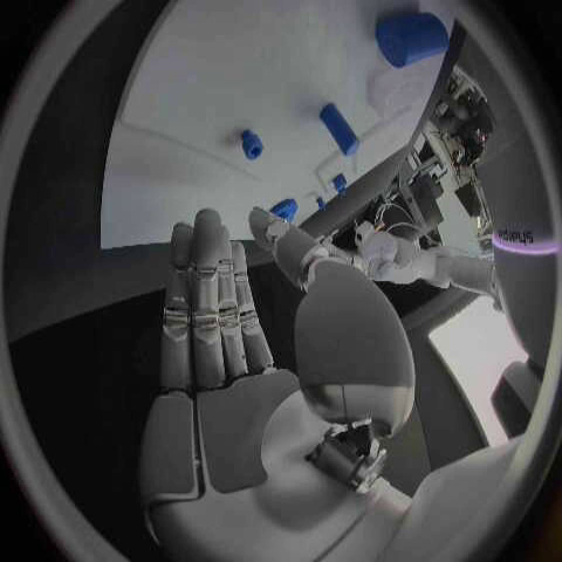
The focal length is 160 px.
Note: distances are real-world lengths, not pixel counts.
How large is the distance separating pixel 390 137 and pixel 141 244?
15.12 inches

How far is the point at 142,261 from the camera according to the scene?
161mm

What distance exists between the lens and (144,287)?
0.212m

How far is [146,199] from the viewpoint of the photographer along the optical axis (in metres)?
0.096

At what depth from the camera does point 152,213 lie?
11.2 centimetres

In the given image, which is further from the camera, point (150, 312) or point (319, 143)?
point (150, 312)

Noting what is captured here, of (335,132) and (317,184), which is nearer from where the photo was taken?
(335,132)

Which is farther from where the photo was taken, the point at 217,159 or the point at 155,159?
the point at 217,159

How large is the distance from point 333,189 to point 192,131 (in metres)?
0.291

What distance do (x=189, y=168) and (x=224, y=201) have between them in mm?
63

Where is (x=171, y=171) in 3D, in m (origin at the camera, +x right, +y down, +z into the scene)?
(-0.078, -0.065, 0.091)

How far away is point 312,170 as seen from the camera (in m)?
0.193

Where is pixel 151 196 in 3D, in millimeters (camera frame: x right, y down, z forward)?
(-101, -55, 97)

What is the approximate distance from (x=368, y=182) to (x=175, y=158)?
0.464m

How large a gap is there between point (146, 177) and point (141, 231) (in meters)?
0.058

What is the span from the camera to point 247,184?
154mm

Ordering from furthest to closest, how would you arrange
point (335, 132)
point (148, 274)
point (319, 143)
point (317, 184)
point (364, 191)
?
1. point (364, 191)
2. point (317, 184)
3. point (148, 274)
4. point (319, 143)
5. point (335, 132)

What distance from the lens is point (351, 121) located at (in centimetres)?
13.2

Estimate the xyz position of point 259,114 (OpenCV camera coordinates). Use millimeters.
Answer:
(-12, -90, 84)

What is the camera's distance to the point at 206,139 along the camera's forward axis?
8.1cm

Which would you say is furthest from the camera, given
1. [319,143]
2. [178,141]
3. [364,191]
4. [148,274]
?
[364,191]

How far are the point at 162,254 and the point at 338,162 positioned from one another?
10.79 inches

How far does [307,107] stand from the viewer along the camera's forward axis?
0.308ft
